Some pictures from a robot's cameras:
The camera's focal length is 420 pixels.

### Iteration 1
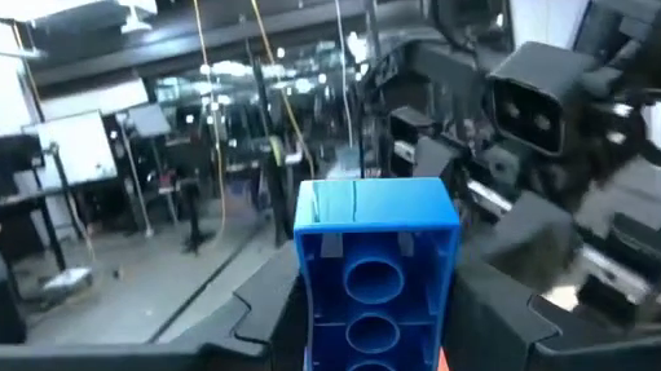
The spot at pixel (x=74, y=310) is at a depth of 11.3 ft.
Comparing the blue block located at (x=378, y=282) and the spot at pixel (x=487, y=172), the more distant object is the spot at pixel (x=487, y=172).
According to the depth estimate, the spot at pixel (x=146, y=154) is 15.3 ft from the camera.

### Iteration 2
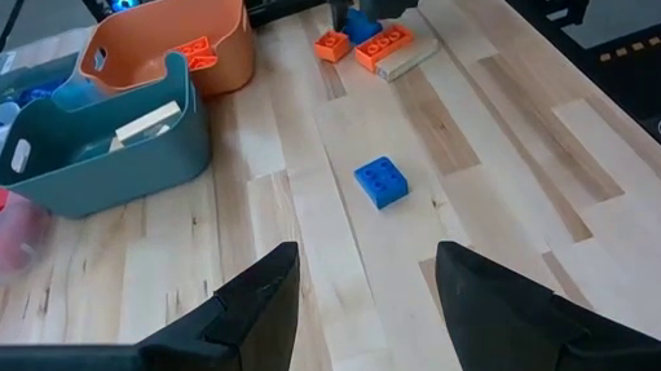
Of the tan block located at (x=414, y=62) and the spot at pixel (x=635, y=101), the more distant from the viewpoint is the tan block located at (x=414, y=62).
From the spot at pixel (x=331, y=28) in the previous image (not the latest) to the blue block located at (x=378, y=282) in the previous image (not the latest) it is 15.8 ft.
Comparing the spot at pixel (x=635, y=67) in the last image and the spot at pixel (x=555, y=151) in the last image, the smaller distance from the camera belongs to the spot at pixel (x=555, y=151) in the last image.
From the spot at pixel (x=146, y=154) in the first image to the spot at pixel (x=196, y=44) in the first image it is 4.5 ft.
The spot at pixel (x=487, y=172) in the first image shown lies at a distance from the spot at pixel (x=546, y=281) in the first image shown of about 0.2 ft.
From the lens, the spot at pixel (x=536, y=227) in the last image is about 1.1 ft away.
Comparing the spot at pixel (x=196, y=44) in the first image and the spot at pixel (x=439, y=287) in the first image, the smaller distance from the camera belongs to the spot at pixel (x=439, y=287) in the first image.
